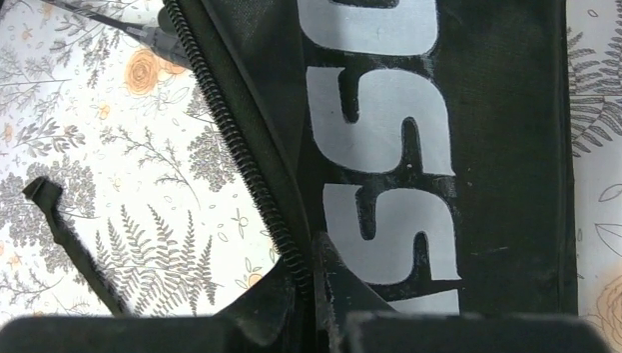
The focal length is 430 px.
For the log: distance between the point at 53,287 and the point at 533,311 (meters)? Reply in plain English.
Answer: The vector from the point at 53,287 to the point at 533,311 has a length of 0.389 meters.
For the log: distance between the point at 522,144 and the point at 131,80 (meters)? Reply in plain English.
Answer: The vector from the point at 522,144 to the point at 131,80 has a length of 0.302 meters.
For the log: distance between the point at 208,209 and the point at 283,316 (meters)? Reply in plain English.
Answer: The vector from the point at 208,209 to the point at 283,316 has a length of 0.246 meters.
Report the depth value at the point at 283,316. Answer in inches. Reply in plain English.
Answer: In this image, the depth of the point at 283,316 is roughly 3.1 inches.
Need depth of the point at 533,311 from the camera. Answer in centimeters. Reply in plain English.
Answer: The camera sees the point at 533,311 at a depth of 19.3 centimeters.
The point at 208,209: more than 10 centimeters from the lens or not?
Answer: Yes.
